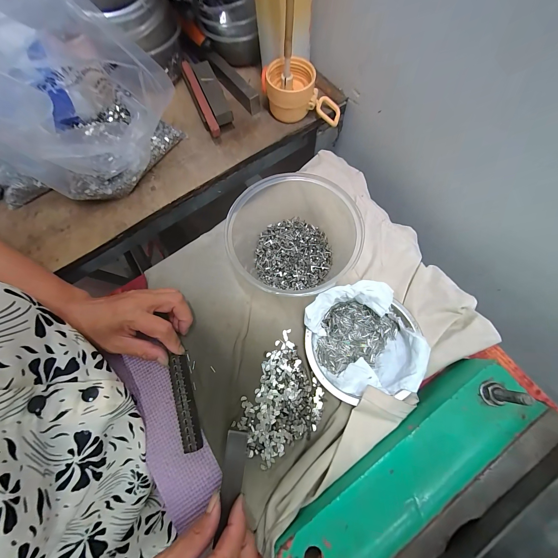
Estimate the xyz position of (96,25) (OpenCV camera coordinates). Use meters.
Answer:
(-0.225, -0.313, 0.296)

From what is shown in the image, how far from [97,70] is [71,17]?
2.72 inches

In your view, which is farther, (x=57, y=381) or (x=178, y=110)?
(x=178, y=110)

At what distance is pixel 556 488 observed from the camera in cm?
16.8

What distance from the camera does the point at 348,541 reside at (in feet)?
0.618

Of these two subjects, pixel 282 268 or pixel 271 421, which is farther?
pixel 282 268

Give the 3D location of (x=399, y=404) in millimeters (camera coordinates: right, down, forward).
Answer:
(116, 120, 229)

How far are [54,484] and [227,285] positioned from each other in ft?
0.727

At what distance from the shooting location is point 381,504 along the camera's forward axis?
194 millimetres

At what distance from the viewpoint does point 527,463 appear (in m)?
0.189

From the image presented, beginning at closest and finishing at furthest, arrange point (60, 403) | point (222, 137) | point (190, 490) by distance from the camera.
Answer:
1. point (60, 403)
2. point (190, 490)
3. point (222, 137)

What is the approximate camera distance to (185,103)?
367 millimetres

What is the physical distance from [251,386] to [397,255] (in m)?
0.243

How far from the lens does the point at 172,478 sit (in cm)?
24.7

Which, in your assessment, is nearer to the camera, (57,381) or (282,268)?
(57,381)

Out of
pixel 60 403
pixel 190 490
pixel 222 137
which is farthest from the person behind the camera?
pixel 222 137

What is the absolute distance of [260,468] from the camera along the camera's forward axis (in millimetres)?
242

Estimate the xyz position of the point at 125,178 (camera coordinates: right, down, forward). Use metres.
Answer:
(-0.197, -0.130, 0.308)

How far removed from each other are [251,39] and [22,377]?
0.465 m

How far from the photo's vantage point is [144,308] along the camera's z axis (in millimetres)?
251

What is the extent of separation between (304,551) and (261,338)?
17.8 cm

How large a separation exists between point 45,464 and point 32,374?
0.220 ft

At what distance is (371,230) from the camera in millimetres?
327
